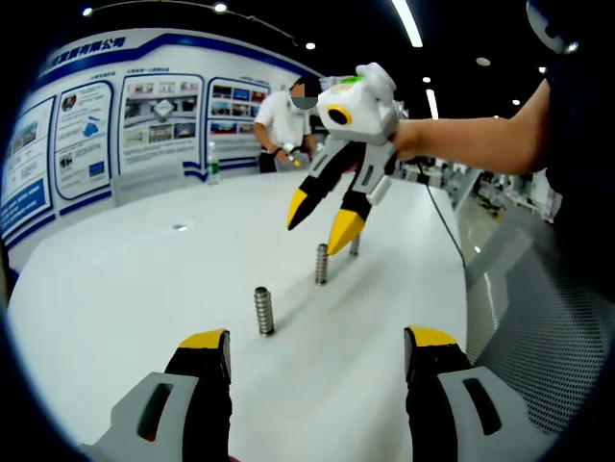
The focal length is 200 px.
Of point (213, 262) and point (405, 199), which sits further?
point (405, 199)

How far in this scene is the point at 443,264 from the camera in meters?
0.333

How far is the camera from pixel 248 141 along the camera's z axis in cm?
230.2

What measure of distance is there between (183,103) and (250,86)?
94.1cm

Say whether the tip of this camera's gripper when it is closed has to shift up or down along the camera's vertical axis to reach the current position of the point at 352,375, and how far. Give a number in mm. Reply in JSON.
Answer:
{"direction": "down", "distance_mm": 67}

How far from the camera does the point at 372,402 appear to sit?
0.403ft

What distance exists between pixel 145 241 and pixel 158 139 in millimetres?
1802

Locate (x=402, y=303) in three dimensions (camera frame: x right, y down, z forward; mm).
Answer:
(117, 89, 240)

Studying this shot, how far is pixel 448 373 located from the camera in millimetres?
54

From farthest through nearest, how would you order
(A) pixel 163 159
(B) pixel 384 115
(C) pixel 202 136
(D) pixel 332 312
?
1. (C) pixel 202 136
2. (A) pixel 163 159
3. (D) pixel 332 312
4. (B) pixel 384 115

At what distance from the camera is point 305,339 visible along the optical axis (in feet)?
0.622

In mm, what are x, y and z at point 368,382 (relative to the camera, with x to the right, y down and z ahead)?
(49, 130, 142)

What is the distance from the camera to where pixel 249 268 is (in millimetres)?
300

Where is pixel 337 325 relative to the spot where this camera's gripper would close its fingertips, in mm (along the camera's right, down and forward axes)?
(24, 40, 93)

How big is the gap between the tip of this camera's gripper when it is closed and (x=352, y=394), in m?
0.083

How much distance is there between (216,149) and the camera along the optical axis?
78.56 inches

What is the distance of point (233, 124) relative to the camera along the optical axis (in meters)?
2.044

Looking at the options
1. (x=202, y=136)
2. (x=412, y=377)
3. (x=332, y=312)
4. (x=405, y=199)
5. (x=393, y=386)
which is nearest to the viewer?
(x=412, y=377)

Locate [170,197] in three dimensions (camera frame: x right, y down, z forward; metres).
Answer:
(-0.612, -0.164, 0.708)

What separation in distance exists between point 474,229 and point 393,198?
268.4cm

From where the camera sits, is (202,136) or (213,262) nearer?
(213,262)

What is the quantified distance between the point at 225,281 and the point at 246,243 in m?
0.119

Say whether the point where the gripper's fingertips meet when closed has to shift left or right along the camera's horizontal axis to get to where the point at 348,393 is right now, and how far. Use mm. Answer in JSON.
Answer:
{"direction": "right", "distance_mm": 26}

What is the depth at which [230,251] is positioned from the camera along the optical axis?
34.0 cm

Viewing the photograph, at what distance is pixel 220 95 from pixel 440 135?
8.015 feet

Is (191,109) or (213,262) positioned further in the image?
(191,109)

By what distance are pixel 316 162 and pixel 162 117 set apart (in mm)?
2123
